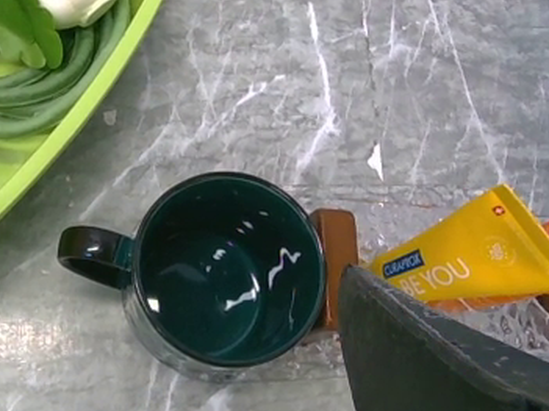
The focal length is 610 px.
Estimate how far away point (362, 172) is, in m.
0.40
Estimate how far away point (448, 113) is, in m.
0.43
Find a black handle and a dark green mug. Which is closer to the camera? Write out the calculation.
Black handle: pixel (96, 253), depth ≈ 27.7 cm
Dark green mug: pixel (221, 274), depth ≈ 34.9 cm
Depths: 27.7 < 34.9
Closer: black handle
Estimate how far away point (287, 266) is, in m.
0.31
